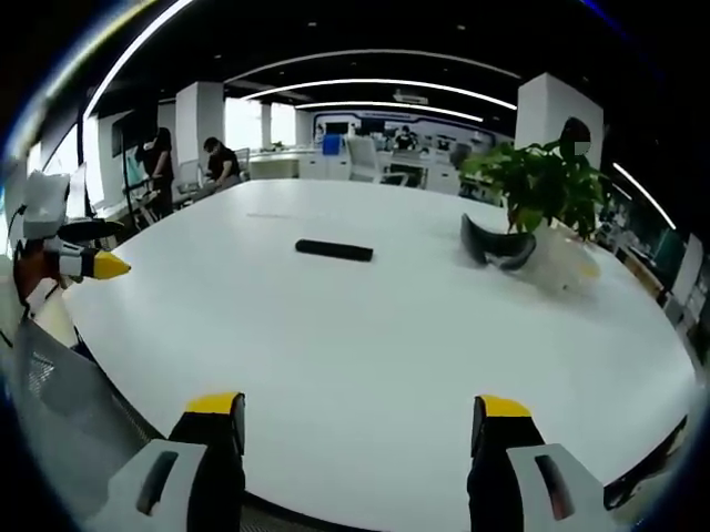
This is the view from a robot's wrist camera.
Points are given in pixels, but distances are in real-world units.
The distance from point <428, 183> to point <358, 382> is 104.8 inches.
Measured from the camera, the farther of point <252, 170> and point <361, 381> is point <252, 170>.
The direct distance between point <252, 170> and point <331, 225> works out to 123.1 inches.
From where the picture was taken, point <265, 372> is about 8.7 inches away.
Going straight from point <247, 415> to point <361, 381> covers 4.6 inches.
The extra depth of point <358, 382> over point <247, 415> is 1.6 inches.
Along the camera's viewing axis, point <428, 183> is 95.3 inches out.
Along the camera's viewing axis, point <331, 225> is 22.1 inches out.
